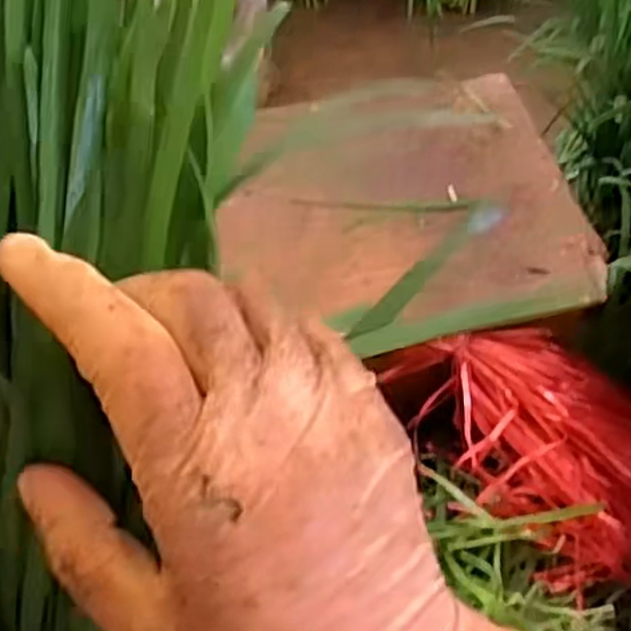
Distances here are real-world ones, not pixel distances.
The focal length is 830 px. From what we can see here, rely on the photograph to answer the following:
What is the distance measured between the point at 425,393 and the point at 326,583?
553 millimetres

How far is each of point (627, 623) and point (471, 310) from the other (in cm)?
28.4

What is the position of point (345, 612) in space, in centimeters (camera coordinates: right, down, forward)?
(0.7, 6.8, 19.2)

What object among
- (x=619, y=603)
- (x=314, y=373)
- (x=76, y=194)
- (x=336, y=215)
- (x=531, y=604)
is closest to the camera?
(x=314, y=373)

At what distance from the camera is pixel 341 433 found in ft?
0.674

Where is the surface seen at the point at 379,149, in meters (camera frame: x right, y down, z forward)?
(0.063, -0.165, 0.820)

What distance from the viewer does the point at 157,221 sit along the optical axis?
0.237 meters

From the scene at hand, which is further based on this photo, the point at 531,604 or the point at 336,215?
the point at 336,215

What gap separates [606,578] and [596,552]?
0.022m

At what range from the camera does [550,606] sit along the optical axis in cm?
62.7

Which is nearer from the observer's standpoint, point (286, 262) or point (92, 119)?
point (92, 119)

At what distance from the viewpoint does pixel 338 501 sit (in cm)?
19.7

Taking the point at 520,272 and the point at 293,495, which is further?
the point at 520,272

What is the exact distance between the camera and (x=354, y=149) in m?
0.819

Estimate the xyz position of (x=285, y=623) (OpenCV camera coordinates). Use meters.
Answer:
(-0.007, 0.067, 0.185)

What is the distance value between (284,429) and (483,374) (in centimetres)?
54.2

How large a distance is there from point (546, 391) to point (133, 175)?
54.7 centimetres

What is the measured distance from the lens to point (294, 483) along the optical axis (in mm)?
190

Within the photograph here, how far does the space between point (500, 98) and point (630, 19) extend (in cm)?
15.5

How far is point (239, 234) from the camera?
752mm

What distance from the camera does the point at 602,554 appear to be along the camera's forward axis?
66.8 cm

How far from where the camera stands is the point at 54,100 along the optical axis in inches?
9.06

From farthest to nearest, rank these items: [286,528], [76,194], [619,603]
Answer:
[619,603], [76,194], [286,528]
